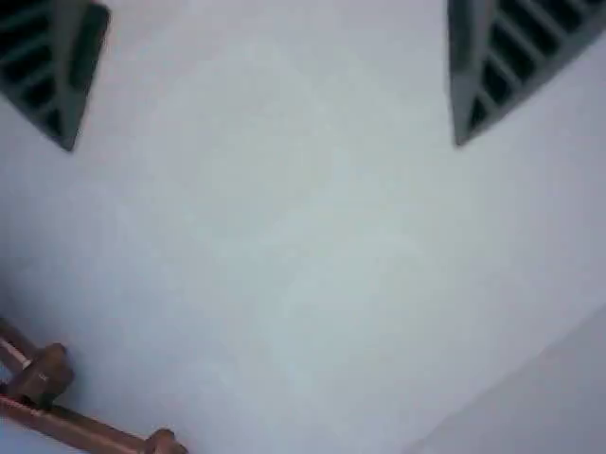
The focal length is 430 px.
- Camera-to-point at column 508, row 131 range?
- 0.274 metres
